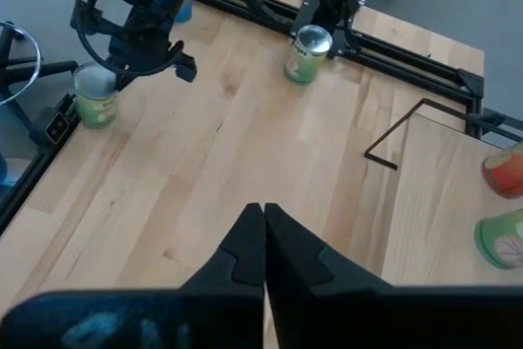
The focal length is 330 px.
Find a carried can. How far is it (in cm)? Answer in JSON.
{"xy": [95, 79], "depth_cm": 51.3}
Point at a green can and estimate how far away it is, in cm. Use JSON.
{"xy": [514, 235], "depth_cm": 37.7}
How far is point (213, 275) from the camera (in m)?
0.06
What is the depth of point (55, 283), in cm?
47.8
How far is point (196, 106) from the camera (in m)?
0.63
